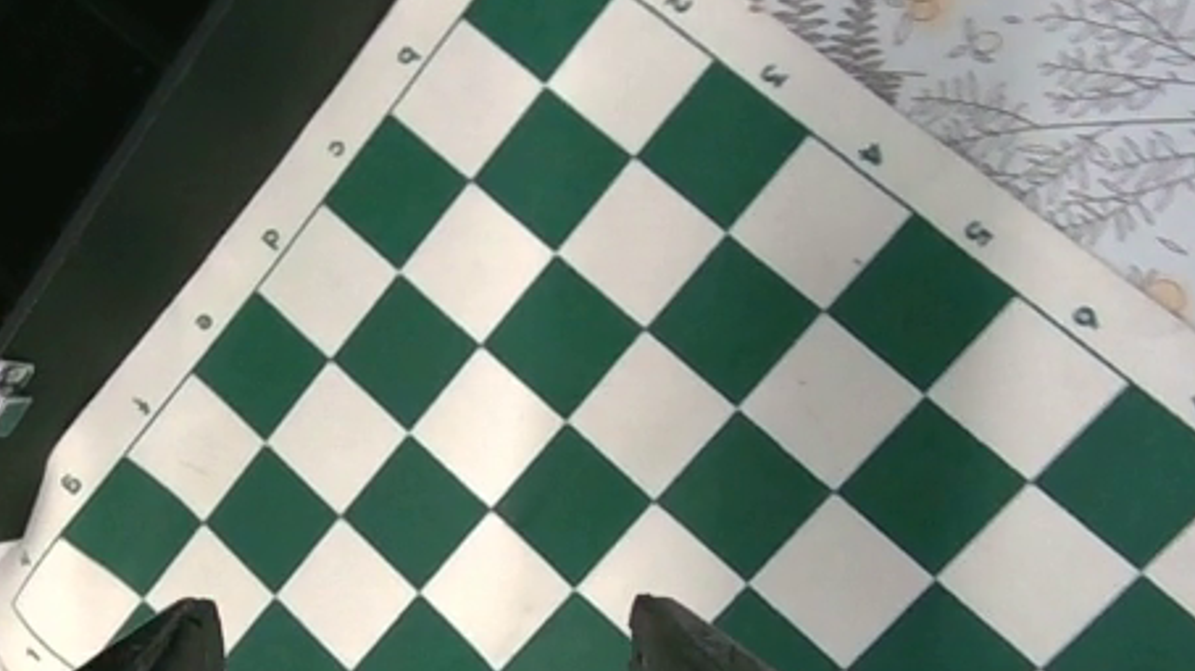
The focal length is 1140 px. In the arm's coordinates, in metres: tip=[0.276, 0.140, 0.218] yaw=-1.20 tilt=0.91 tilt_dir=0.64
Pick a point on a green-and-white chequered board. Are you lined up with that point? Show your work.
Green-and-white chequered board: at (625, 335)
Spot straight below the gripper: (655, 531)
Offset right in the image: about -0.010 m
Offset up in the image: about 0.061 m
Image right, in the arm's axes = (cos(yaw), sin(yaw)) = (cos(-1.20), sin(-1.20)) = (0.362, -0.932)
Image up, in the arm's axes = (-sin(yaw), cos(yaw)) = (0.932, 0.362)
Move = offset right * image right + offset up * image up = -0.010 * (0.362, -0.932) + 0.061 * (0.932, 0.362) = (0.053, 0.031) m
Target = tip + move = (0.276, 0.140) + (0.053, 0.031) = (0.329, 0.171) m
Length of the move = sqrt(0.053^2 + 0.031^2) = 0.061 m
Lined up (within 0.02 m)? 0.061 >= 0.02, so no
